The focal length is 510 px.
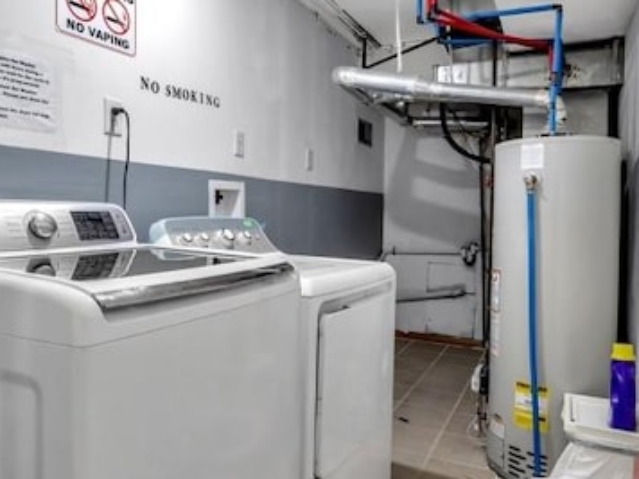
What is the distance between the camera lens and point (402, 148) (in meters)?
4.62

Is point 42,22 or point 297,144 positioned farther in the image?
point 297,144

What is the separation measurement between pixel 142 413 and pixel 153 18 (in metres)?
1.63

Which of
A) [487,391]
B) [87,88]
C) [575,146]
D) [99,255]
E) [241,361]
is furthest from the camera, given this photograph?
[487,391]

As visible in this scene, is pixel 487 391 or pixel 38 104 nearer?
pixel 38 104

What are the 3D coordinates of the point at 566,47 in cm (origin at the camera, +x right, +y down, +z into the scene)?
(134, -106, 281)

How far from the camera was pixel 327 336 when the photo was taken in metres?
1.53

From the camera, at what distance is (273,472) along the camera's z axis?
4.19 ft

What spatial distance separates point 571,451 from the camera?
5.98 feet

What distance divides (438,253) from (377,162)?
97 centimetres

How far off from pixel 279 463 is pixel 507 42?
96.6 inches

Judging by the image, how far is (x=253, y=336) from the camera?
3.82 feet

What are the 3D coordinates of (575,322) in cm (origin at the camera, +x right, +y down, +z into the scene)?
(105, 34, 218)

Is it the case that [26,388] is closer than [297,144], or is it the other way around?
[26,388]

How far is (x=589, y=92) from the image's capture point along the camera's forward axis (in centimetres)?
288

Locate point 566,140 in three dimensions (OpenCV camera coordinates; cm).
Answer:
(102, -41, 215)

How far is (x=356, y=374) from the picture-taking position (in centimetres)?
172

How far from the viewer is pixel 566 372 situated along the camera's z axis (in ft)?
7.19

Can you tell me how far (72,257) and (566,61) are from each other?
271cm

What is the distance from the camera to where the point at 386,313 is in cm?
192

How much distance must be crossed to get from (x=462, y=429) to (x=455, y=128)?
2396mm

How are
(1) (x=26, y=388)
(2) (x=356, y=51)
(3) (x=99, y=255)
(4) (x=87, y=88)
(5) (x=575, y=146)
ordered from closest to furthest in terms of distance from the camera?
(1) (x=26, y=388) → (3) (x=99, y=255) → (4) (x=87, y=88) → (5) (x=575, y=146) → (2) (x=356, y=51)

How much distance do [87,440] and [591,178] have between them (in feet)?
6.83
